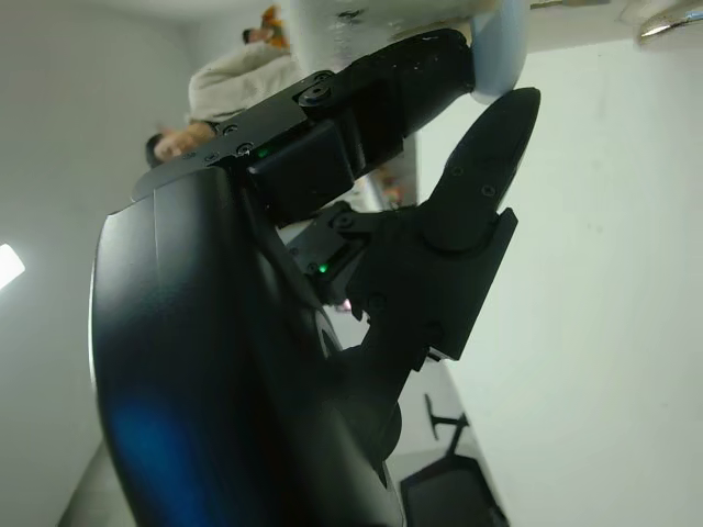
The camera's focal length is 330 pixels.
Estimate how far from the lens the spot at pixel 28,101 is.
215.8 cm

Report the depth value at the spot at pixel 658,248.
16.9 cm

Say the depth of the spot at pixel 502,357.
40.6 cm

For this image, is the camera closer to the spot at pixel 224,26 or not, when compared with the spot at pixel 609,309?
no

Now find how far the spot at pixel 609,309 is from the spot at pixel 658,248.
5.8 cm

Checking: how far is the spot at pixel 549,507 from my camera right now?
34.5 cm

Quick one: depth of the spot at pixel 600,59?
18.0 cm

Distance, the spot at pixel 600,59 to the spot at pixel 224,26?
400.7 cm

